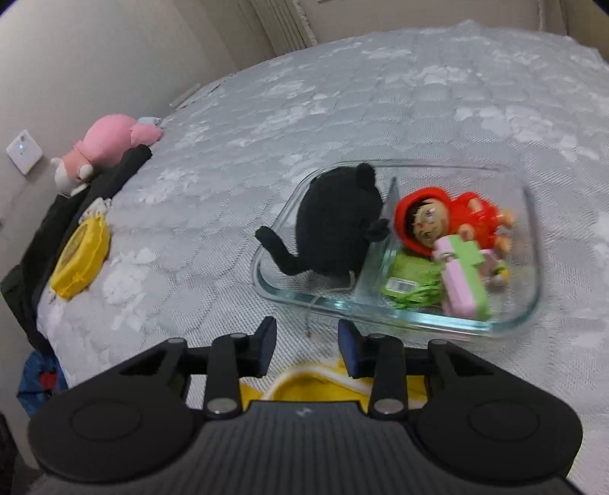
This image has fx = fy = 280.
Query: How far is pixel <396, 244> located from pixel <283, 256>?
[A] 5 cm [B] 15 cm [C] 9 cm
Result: C
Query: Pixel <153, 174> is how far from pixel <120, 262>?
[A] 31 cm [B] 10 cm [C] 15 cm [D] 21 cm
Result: A
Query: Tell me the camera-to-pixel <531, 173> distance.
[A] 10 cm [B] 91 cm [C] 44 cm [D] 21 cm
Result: D
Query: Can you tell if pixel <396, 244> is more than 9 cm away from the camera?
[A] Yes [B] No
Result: A
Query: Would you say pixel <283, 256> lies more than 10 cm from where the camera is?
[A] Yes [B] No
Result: A
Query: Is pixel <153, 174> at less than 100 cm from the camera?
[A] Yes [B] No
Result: A
